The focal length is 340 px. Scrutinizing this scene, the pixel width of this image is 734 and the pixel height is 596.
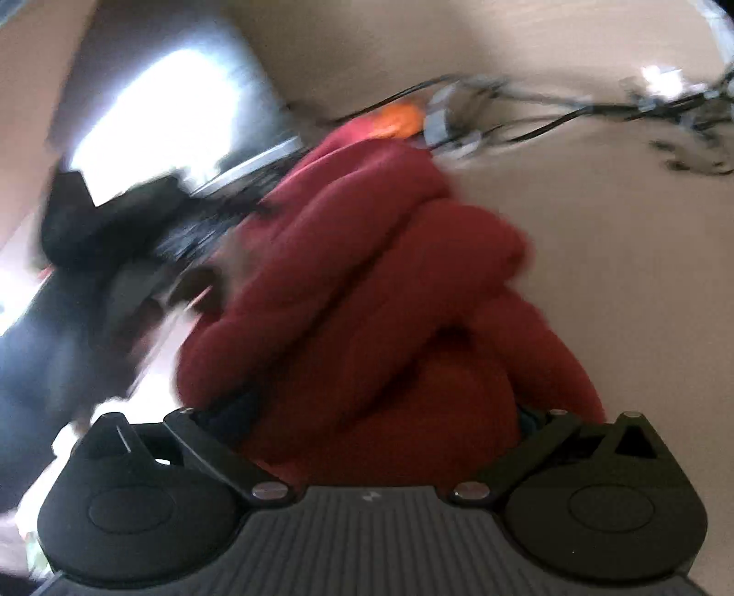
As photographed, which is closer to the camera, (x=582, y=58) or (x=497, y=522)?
(x=497, y=522)

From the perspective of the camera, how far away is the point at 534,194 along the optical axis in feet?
0.961

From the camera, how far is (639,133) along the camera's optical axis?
0.241 metres

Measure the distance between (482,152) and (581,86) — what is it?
0.151m

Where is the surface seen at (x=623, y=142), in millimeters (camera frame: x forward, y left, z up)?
(255, -259, 183)

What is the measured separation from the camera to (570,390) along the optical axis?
103mm

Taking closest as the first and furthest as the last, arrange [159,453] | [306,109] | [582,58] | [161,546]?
[161,546], [159,453], [582,58], [306,109]

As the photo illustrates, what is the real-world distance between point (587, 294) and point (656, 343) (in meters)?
0.065

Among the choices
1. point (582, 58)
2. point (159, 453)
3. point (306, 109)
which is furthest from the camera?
point (306, 109)

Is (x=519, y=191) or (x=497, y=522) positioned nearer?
(x=497, y=522)

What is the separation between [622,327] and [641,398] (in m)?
0.053

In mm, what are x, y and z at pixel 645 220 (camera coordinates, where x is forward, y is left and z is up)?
(218, -230, 82)

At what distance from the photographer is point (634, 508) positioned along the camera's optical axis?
43mm

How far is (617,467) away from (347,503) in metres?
0.056

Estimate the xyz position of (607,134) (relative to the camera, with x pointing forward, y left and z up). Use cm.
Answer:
(27.0, -25.1, 19.8)

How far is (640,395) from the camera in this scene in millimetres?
159

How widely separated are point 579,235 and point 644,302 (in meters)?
0.084

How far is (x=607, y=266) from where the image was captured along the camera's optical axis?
0.721ft

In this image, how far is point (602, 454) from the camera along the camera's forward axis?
60 mm

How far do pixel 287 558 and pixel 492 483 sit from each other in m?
0.040

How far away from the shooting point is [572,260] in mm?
239

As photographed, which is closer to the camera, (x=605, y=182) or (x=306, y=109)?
(x=605, y=182)

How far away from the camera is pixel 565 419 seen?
0.263ft
